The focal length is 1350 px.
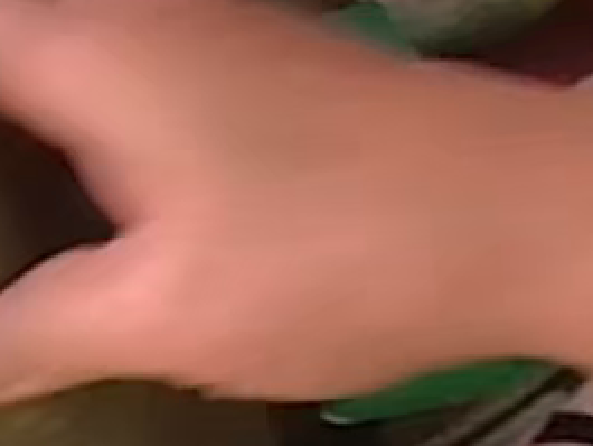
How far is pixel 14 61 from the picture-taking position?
0.23 metres

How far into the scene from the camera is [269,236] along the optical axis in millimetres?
198

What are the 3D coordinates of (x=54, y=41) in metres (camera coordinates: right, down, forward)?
(-0.040, -0.030, 0.225)

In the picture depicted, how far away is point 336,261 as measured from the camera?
19.4 cm

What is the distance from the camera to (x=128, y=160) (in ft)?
0.71

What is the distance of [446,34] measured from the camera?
803 mm

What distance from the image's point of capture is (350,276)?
0.19m

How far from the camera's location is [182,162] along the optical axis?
20.9 cm

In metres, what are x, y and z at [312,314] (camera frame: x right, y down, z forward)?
(0.002, 0.013, 0.196)

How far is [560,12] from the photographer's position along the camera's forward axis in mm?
859

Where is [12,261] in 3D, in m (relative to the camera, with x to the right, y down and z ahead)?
(-0.050, 0.007, 0.240)

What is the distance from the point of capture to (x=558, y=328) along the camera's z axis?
0.636ft
